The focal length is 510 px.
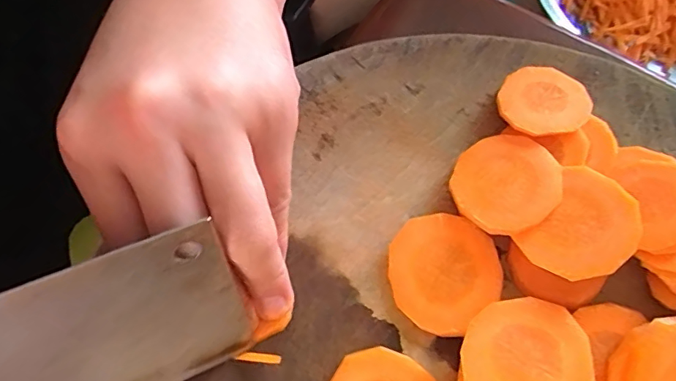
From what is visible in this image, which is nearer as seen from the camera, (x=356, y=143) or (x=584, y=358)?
(x=584, y=358)

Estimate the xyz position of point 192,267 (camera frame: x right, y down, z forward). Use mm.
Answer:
(-47, 25, 167)

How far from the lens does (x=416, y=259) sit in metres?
0.214

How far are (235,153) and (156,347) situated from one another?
78 mm

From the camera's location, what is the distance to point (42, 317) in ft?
0.499

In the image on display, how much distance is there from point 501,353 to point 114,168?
15.0 cm

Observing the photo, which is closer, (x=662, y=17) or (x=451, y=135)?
(x=451, y=135)

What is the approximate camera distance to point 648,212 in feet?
0.664

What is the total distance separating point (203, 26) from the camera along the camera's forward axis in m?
0.167

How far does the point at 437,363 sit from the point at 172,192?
124mm

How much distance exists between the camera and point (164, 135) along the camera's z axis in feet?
0.499

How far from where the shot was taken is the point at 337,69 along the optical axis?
0.252m

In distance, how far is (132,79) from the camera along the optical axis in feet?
0.489

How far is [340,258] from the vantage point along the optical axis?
0.222 meters

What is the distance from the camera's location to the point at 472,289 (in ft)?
0.685

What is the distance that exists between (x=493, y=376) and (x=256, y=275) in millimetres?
94

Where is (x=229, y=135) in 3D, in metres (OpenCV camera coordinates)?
(-0.034, -0.017, 0.161)

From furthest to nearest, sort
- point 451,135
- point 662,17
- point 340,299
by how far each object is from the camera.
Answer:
point 662,17 → point 451,135 → point 340,299

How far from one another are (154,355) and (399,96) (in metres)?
0.155

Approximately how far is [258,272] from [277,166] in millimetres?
39

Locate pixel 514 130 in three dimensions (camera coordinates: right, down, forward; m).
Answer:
(0.078, -0.027, 0.225)

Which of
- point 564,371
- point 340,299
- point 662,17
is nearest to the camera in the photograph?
point 564,371
